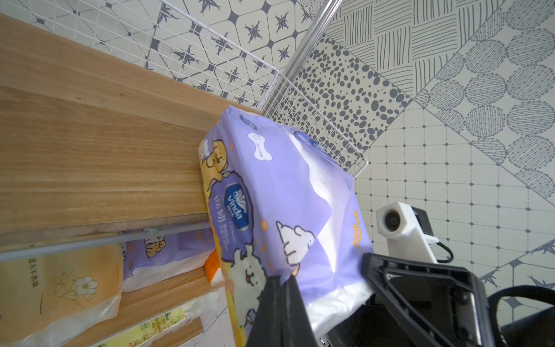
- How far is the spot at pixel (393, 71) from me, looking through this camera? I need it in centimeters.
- 51.2 cm
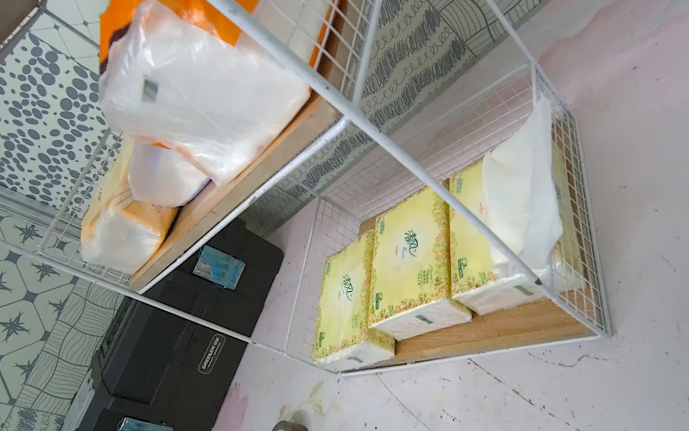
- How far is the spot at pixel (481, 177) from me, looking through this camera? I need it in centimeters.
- 34.6 cm
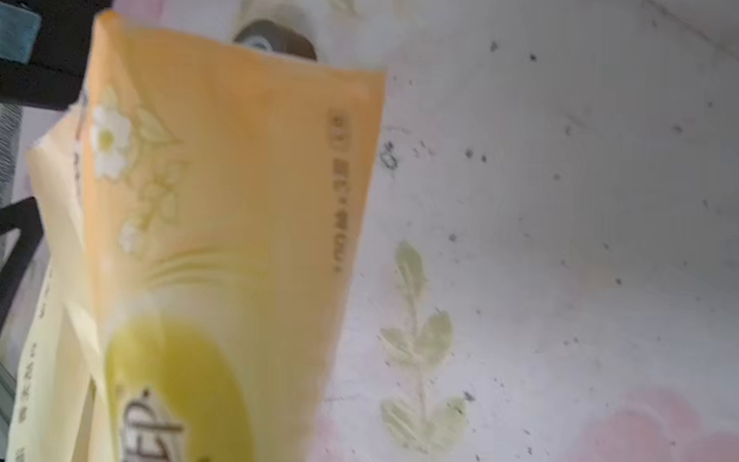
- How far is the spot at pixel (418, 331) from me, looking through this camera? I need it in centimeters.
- 25.9 cm
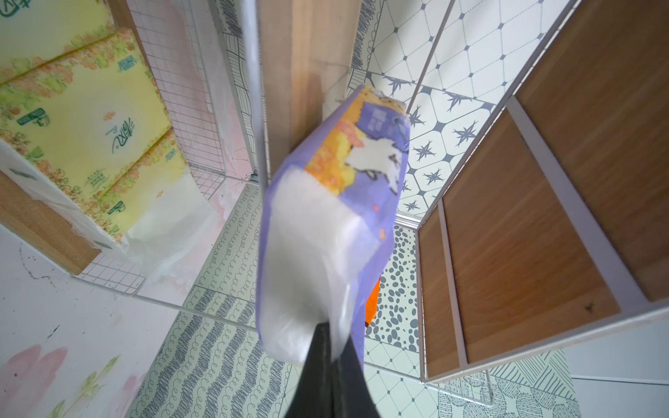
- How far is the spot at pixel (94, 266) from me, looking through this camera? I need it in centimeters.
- 28.7 cm
